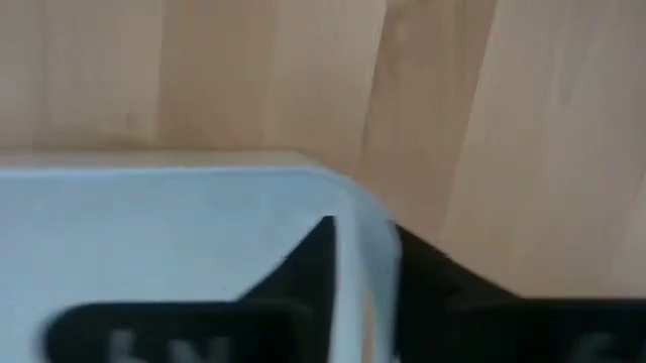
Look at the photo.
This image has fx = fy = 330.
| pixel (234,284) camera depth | 151 mm |
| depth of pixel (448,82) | 138 mm |
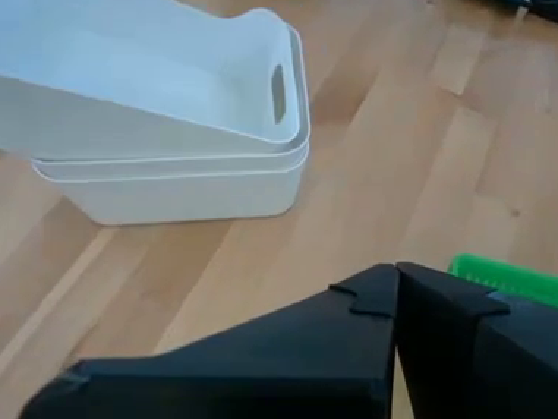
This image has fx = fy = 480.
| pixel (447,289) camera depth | 82 mm |
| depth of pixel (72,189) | 358 mm |
